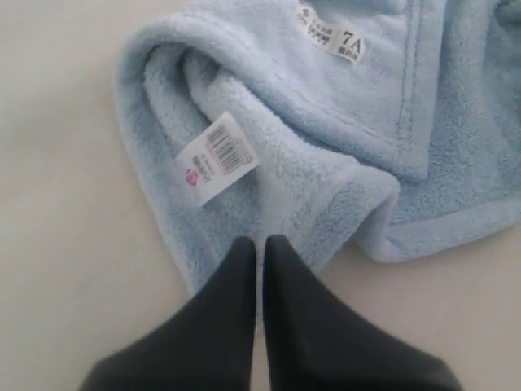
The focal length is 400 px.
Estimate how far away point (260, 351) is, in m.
0.190
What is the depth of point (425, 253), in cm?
22.4
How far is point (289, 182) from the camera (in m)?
0.188
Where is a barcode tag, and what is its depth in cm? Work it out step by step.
Pixel: (216, 159)
Endpoints: (185, 179), (245, 135)
Apparent span = √((245 − 185)² + (179 − 135)²) = 74 px
Physical span ≈ 3.8 cm
Depth = focal length × physical span ÷ apparent span = 400 × 3.8 ÷ 74 = 20.5 cm
